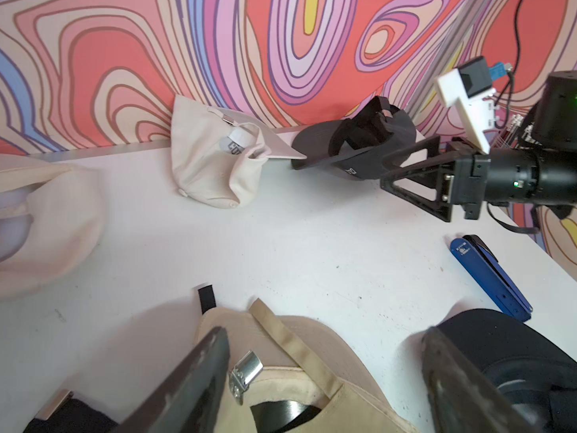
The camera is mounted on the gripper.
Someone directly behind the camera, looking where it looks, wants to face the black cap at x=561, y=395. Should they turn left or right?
right
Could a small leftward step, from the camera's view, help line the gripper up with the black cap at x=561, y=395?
no
